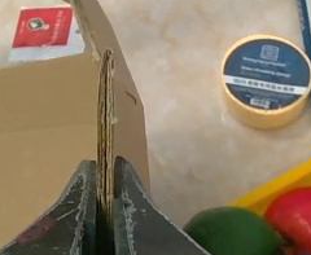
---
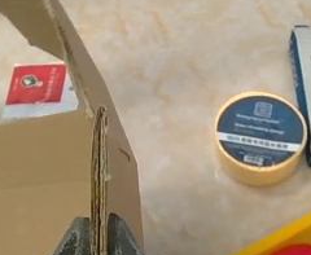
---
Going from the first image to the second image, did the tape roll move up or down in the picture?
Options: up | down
down

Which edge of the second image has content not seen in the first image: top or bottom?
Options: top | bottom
top

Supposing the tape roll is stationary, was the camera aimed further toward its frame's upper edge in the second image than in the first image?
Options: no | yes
yes

